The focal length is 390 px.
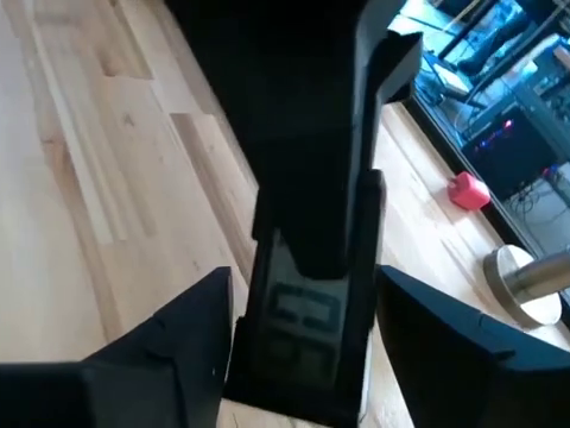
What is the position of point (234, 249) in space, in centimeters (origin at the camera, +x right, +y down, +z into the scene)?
(-3.7, 2.6, 28.6)

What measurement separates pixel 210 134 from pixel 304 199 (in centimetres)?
27.1

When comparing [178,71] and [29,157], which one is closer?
[29,157]

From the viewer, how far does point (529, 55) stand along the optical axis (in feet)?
9.235

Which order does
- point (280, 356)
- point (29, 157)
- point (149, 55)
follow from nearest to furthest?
point (280, 356), point (29, 157), point (149, 55)

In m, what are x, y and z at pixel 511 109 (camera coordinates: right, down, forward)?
(1.489, -0.685, 2.565)

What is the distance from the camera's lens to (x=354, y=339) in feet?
0.291

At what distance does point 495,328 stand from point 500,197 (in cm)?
292.9

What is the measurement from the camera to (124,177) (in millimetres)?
270

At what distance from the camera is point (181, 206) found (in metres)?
0.282

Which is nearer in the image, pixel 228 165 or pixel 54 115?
pixel 54 115

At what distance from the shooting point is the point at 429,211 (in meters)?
0.467

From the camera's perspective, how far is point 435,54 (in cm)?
326.0

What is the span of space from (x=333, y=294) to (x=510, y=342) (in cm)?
3.8

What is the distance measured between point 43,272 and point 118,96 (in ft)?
0.530

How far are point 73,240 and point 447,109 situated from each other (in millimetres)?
3243

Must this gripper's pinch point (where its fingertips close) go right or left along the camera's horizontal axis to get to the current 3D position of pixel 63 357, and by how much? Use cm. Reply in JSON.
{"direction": "left", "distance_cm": 12.0}

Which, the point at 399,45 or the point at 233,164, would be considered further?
the point at 233,164

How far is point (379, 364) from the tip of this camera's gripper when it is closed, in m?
0.221

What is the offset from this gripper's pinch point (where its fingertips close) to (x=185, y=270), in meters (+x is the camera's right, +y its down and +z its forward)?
(-0.074, 0.019, 0.146)

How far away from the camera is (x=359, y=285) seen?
92 mm

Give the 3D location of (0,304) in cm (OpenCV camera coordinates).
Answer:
(-14.4, 4.6, 19.0)

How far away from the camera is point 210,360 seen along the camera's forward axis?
79 mm

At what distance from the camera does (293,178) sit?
8.6 cm

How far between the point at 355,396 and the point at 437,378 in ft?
0.062

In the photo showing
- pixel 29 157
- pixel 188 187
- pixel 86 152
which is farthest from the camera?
pixel 188 187

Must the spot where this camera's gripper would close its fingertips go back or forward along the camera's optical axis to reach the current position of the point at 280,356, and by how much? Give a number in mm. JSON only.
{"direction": "back", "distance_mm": 20}
